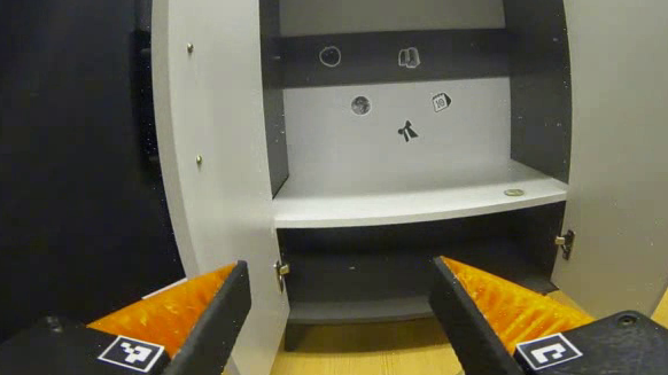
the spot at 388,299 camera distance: 598 mm.
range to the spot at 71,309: 746 mm.
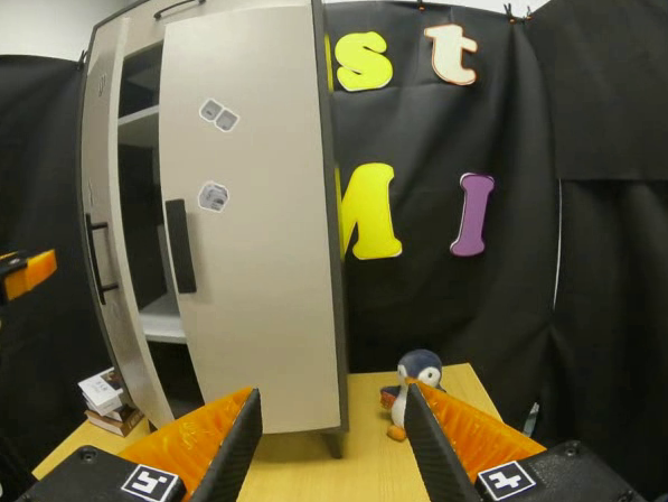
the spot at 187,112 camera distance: 438 mm.
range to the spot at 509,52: 940 mm.
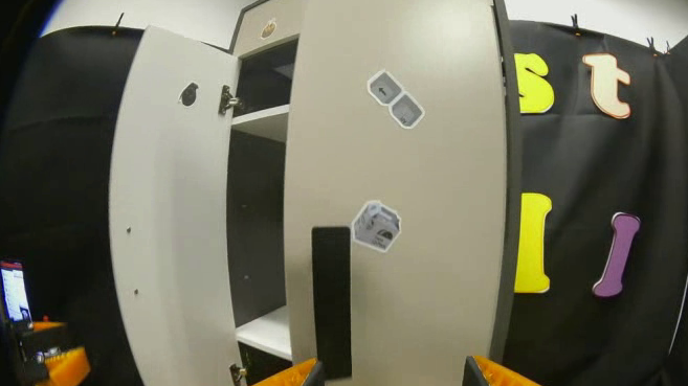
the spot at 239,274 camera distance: 651 mm.
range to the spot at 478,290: 329 mm.
